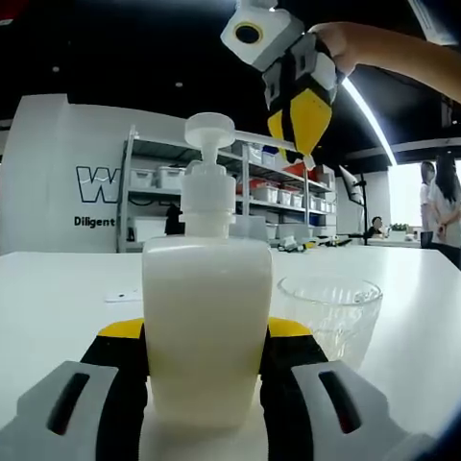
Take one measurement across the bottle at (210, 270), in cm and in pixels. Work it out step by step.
Real span ≈ 5.4 cm
Edge pixels: (142, 270), (271, 270)
Span in pixels = 271 − 142 = 129 px
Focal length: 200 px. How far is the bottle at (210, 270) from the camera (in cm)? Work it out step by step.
Distance from the camera = focal length × real span ÷ span in pixels = 200 × 5.4 ÷ 129 = 8.4 cm
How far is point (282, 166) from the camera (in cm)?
374.4
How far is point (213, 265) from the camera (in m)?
0.079
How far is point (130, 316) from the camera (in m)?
0.254
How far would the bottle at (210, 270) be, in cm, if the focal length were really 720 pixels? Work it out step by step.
Distance from the camera = focal length × real span ÷ span in pixels = 720 × 5.4 ÷ 129 = 30.1 cm
